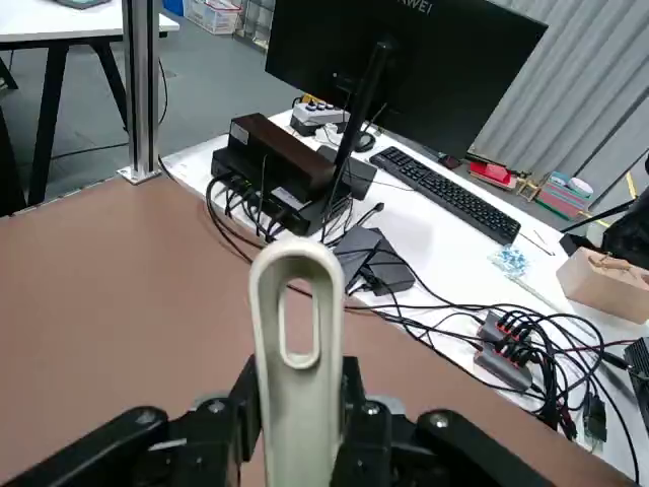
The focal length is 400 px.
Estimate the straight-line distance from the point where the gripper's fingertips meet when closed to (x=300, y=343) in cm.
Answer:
46.1

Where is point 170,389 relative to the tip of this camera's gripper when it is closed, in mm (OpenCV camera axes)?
(-190, 128, 344)

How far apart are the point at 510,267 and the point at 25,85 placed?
8.710 feet

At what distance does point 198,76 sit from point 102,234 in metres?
2.712

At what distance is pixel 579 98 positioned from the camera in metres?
2.892

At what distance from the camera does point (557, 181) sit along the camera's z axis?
9.792 ft

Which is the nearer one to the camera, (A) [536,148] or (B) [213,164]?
(B) [213,164]

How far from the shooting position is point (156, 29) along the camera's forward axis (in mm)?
629

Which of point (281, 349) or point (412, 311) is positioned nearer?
point (281, 349)

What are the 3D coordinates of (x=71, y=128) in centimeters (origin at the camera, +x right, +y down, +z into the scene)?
(-132.7, -62.9, 203.0)

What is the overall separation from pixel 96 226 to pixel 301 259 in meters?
0.653

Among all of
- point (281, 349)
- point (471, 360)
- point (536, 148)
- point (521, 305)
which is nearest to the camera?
point (281, 349)

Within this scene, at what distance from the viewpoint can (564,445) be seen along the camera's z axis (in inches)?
24.12

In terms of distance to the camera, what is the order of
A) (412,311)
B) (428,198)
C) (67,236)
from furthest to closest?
(428,198) > (412,311) > (67,236)

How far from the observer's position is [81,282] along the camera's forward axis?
0.571 m

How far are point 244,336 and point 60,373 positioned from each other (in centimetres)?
23.2

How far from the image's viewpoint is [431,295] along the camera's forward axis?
78.0 cm

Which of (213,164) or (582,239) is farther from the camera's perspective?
(582,239)

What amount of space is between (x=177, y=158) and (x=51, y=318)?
0.449 m

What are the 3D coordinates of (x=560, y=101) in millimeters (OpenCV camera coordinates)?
(1775, -1117, 2958)

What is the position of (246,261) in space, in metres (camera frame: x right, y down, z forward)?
(-0.141, 0.021, 0.699)

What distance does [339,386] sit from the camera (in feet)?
0.422

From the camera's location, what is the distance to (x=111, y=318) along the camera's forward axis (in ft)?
1.785

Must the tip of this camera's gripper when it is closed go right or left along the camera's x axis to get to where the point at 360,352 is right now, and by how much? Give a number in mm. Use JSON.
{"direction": "right", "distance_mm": 63}

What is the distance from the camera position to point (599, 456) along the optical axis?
2.038 feet

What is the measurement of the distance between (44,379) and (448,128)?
861 millimetres

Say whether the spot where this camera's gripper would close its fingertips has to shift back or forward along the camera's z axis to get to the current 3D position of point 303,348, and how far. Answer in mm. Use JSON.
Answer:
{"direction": "forward", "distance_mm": 444}
